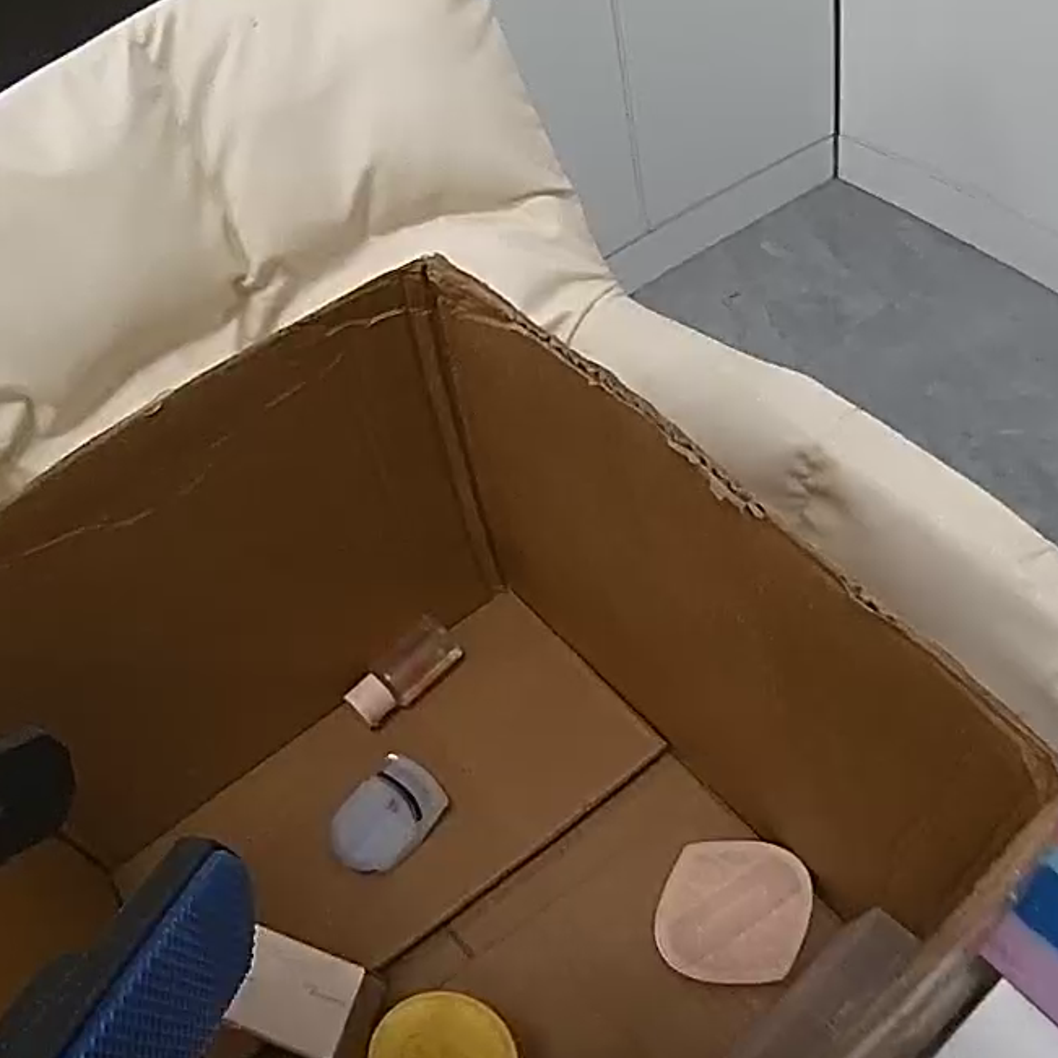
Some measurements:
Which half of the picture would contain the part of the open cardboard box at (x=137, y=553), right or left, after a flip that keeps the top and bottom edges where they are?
right

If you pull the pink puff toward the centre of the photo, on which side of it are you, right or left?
left

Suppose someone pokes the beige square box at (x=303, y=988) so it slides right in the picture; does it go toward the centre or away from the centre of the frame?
toward the centre

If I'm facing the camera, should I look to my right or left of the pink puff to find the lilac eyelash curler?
right

